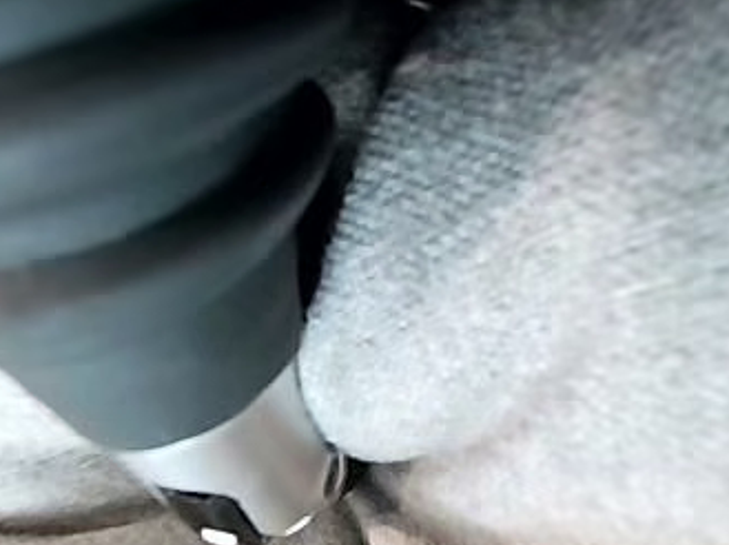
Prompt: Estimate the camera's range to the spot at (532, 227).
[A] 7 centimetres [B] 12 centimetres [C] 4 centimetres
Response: A

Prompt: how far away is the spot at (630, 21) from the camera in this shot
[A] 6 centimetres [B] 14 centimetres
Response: A

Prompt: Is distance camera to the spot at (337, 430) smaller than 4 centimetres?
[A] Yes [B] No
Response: B

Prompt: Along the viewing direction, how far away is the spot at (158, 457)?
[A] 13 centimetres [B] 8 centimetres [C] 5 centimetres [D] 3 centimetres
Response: B

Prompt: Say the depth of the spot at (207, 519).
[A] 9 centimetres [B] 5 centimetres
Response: A

